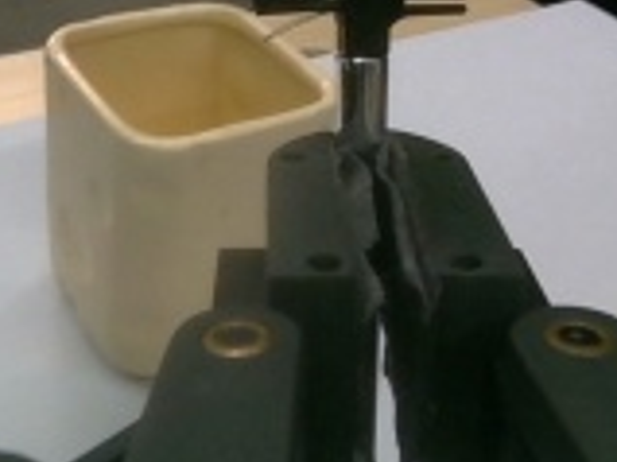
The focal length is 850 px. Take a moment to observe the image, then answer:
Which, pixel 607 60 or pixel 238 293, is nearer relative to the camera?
pixel 238 293

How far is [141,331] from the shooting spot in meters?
0.288

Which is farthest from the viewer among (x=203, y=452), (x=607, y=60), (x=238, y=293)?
(x=607, y=60)

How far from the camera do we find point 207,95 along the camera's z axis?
328 mm

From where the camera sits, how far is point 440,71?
533 mm

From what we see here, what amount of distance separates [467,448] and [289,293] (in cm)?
2.3

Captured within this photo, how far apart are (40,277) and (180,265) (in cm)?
9.7

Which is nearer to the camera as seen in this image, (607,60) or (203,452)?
(203,452)

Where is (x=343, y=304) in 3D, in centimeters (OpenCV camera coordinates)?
(0.3, 0.7, 7.9)

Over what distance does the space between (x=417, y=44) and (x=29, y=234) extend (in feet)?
1.000

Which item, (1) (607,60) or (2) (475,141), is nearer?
(2) (475,141)

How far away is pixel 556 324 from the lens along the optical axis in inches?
3.00

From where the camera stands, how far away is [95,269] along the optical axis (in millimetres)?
286

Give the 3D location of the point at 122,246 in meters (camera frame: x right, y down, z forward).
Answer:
(-0.059, 0.005, 0.265)

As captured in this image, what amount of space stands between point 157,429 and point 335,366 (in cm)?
2.3

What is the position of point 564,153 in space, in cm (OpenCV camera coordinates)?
(14.5, -4.5, 48.0)

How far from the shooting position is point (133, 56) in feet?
0.995

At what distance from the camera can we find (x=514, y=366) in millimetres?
74

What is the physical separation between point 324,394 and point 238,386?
0.053 feet

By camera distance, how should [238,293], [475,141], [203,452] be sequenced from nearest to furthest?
[203,452] < [238,293] < [475,141]

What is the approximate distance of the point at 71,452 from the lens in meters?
0.283

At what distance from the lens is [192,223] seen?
10.26 inches
